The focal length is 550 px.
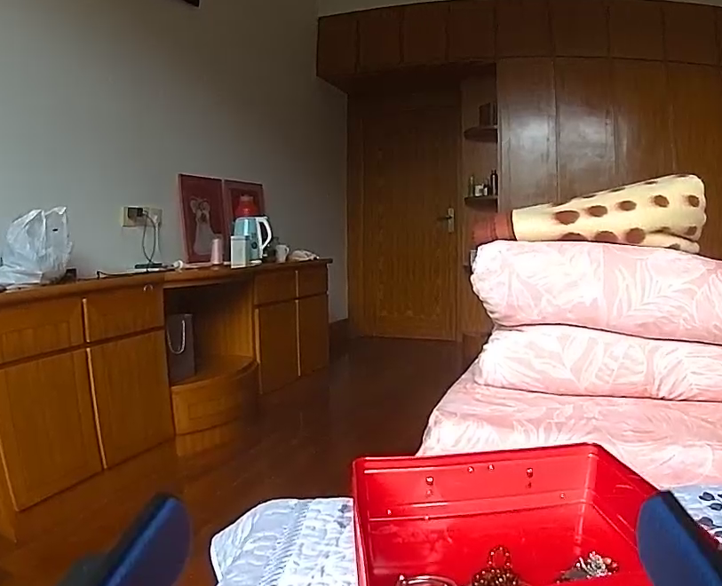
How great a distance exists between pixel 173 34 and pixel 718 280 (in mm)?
2641

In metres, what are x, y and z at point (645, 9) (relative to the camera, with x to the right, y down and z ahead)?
(1.876, -2.024, 3.035)

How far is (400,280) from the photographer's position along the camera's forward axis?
169.29 inches

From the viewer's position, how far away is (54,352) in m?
1.423

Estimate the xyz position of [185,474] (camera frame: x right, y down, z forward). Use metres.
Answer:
(-0.627, 0.617, 1.770)

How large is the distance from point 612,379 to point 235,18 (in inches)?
116.92

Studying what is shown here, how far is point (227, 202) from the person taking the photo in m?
3.000

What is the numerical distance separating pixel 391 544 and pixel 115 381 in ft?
4.787

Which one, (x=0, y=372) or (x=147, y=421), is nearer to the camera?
(x=0, y=372)

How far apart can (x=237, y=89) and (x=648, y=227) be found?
104.67 inches

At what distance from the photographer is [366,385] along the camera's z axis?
2.941 meters

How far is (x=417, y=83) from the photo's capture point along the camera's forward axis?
4.056 metres

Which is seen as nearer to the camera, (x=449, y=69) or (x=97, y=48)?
(x=97, y=48)

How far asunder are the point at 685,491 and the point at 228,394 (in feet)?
6.229

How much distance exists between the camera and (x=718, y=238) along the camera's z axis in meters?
3.007

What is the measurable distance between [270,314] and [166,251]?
23.85 inches

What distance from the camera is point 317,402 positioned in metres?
2.648

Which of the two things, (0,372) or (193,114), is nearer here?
(0,372)

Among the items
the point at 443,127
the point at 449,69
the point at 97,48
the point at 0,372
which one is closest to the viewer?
the point at 0,372

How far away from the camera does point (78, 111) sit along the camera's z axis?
1987 millimetres

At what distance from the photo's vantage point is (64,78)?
1.885m

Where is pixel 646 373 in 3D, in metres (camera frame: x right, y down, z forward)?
(0.575, 0.154, 0.988)

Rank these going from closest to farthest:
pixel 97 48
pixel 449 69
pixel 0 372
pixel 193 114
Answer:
pixel 0 372, pixel 97 48, pixel 193 114, pixel 449 69
